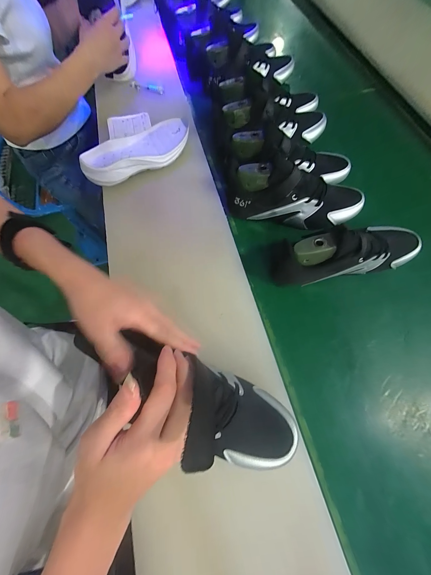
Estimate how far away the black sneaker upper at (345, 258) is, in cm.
37.8
